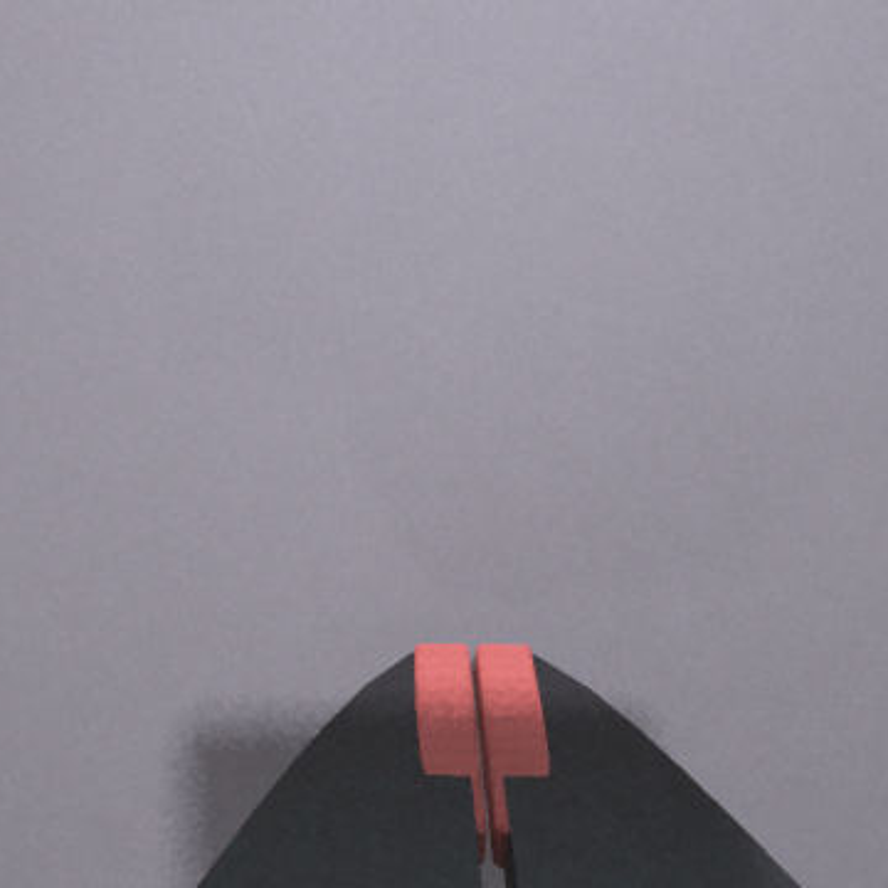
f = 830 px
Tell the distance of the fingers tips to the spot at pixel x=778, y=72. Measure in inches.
3 inches

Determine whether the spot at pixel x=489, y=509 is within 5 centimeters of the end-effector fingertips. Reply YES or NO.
YES

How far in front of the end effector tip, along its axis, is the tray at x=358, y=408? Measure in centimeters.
2 centimeters

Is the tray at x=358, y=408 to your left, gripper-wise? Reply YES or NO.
YES

